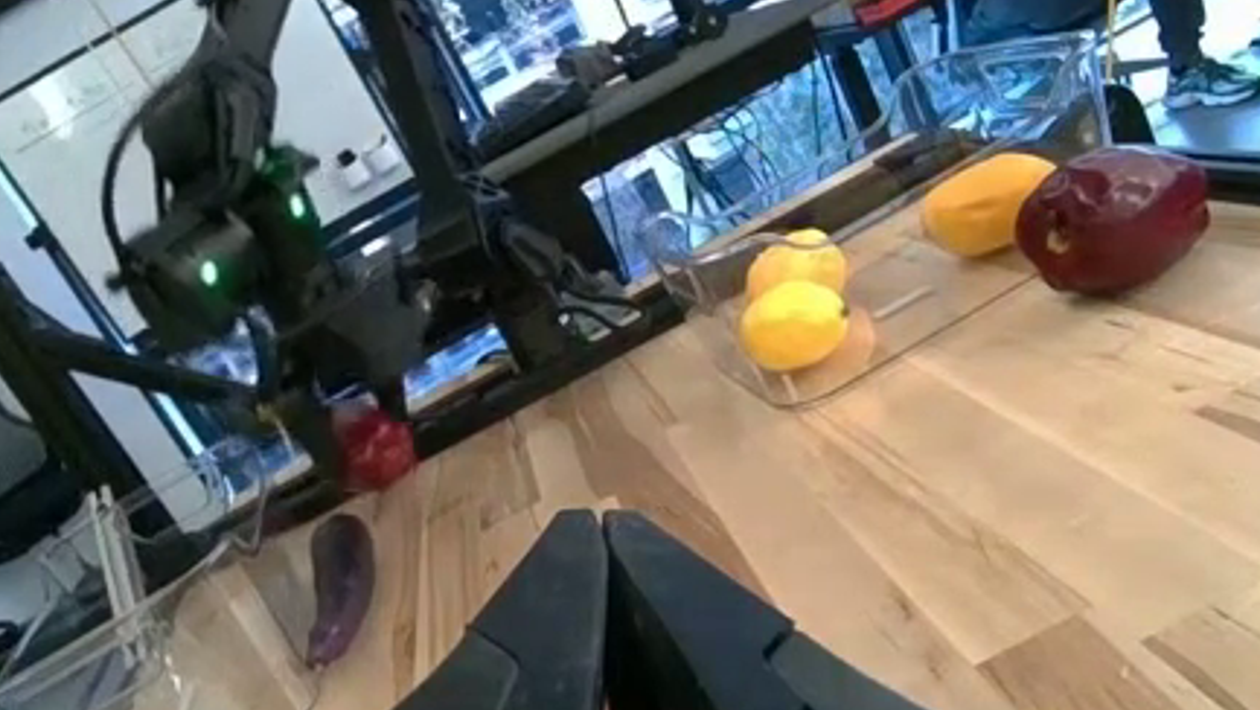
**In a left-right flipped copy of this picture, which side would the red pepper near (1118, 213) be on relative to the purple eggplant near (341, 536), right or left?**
left

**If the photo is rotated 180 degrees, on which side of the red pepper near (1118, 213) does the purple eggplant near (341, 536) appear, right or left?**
right

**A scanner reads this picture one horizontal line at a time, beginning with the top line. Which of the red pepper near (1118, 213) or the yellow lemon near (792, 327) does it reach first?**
the red pepper

